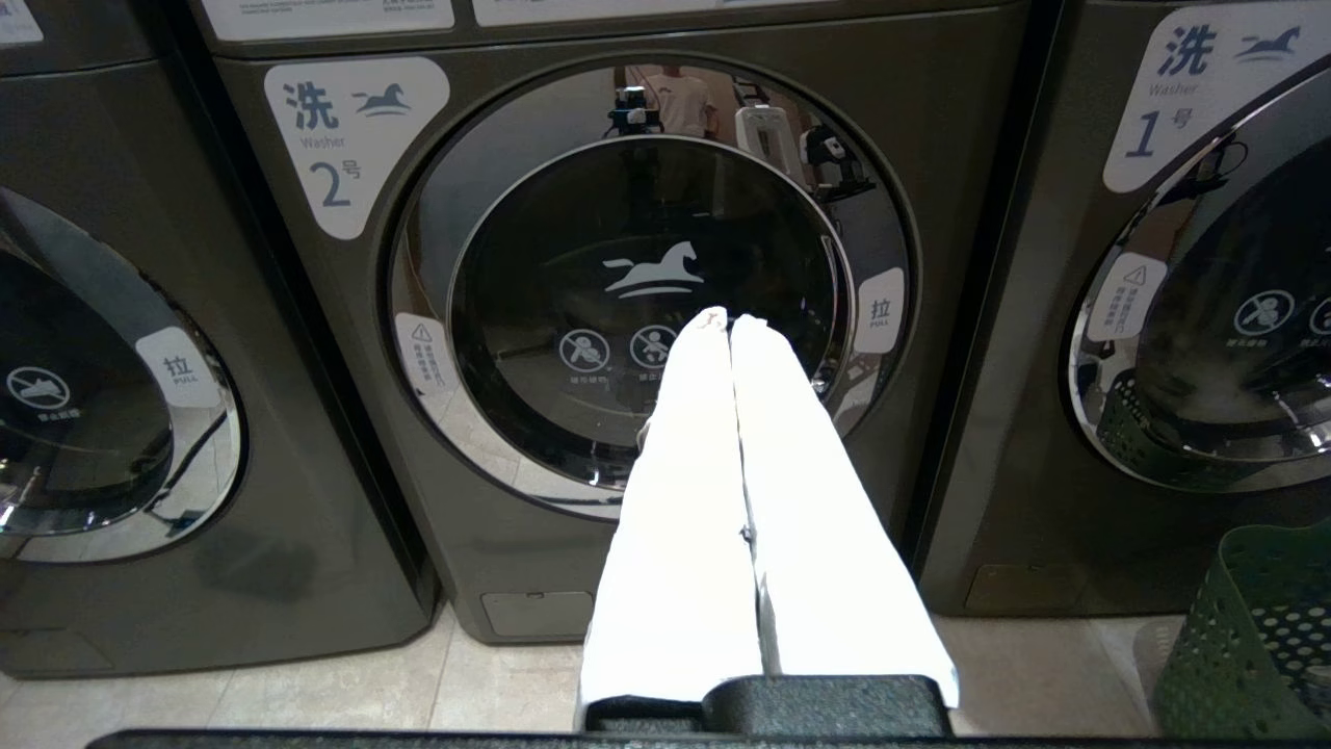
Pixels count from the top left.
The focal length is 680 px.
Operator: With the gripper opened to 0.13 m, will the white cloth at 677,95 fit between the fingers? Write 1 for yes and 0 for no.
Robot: 1
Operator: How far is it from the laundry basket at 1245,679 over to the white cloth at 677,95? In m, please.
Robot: 0.826 m.
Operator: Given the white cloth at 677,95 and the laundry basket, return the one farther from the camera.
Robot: The laundry basket.
